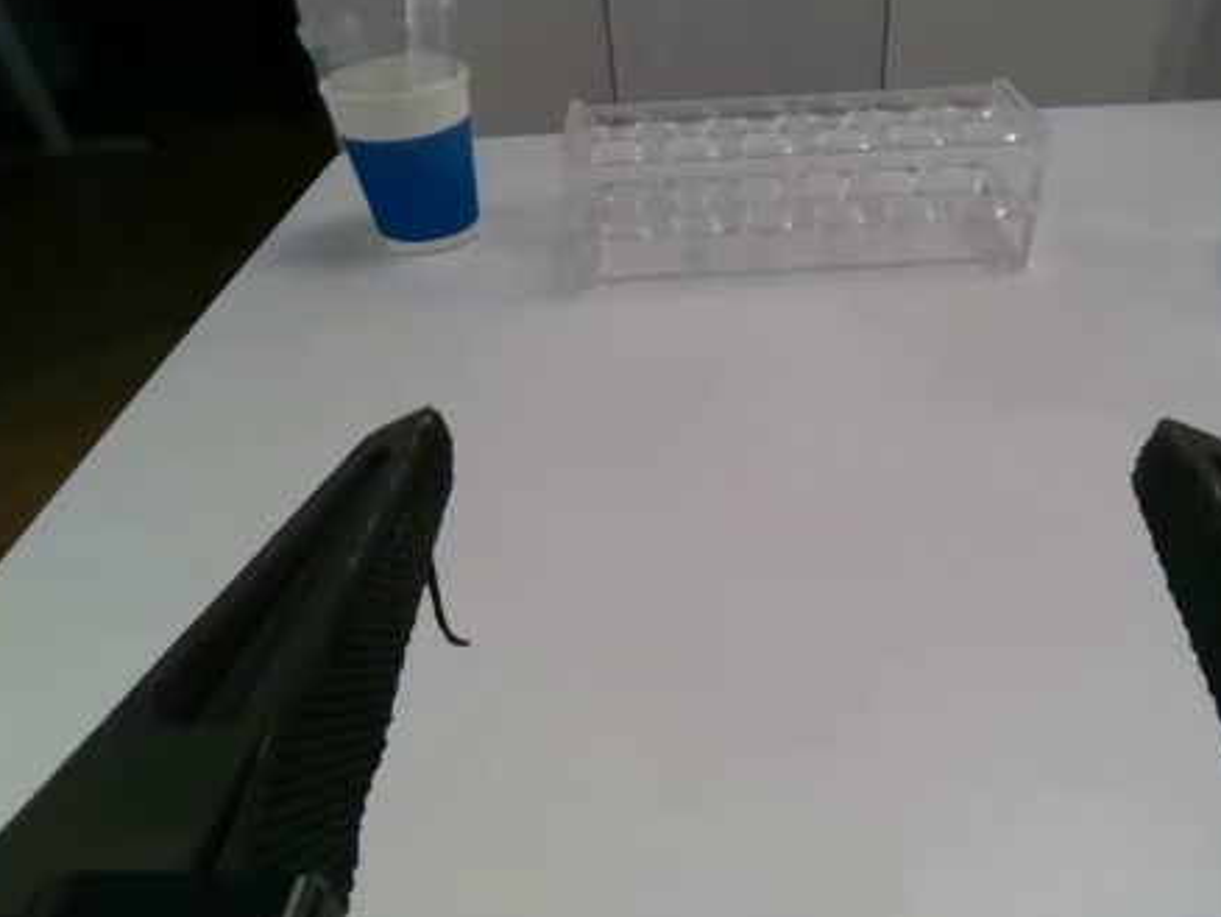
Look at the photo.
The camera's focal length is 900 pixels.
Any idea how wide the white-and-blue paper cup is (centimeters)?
6.3 centimeters
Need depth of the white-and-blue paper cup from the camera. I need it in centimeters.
46.1 centimeters
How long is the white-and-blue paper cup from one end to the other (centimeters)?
10.1 centimeters
